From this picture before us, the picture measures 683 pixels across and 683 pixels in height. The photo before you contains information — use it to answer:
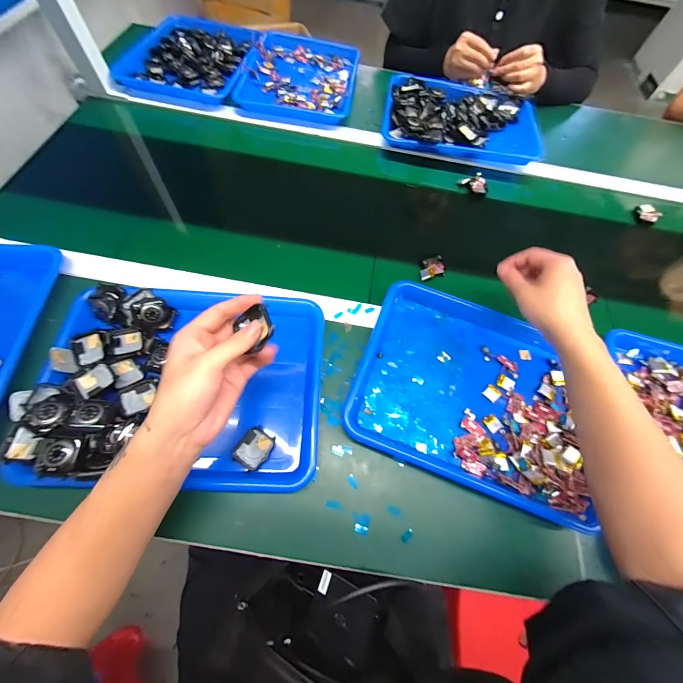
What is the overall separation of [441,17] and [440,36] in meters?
0.033

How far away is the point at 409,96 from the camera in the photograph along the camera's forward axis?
2.090 feet

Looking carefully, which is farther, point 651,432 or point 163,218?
point 163,218

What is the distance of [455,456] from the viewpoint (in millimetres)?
383

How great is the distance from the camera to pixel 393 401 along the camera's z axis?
15.90 inches

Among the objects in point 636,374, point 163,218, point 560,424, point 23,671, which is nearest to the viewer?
point 23,671

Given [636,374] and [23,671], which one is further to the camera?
[636,374]

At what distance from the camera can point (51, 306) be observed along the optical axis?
43.8 cm

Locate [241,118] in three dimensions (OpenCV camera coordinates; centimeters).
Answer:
(-20.8, -46.4, 62.7)

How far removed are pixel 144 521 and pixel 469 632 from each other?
0.630 metres

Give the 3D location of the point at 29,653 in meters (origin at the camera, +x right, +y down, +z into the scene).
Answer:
(-0.233, 0.233, 0.224)

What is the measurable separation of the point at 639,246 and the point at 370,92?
110.8 cm

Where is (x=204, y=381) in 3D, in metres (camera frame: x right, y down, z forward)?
(-0.113, 0.033, 0.247)

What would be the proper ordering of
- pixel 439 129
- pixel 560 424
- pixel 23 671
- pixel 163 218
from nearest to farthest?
pixel 23 671 → pixel 560 424 → pixel 439 129 → pixel 163 218

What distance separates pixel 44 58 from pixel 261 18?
0.904 meters

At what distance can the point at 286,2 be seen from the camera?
1.381 m

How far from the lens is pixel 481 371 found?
1.423ft

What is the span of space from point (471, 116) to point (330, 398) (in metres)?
0.674

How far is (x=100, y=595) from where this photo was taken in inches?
10.11

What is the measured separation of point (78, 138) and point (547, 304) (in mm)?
913

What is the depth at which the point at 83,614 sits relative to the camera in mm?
251

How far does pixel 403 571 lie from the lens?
1.088ft
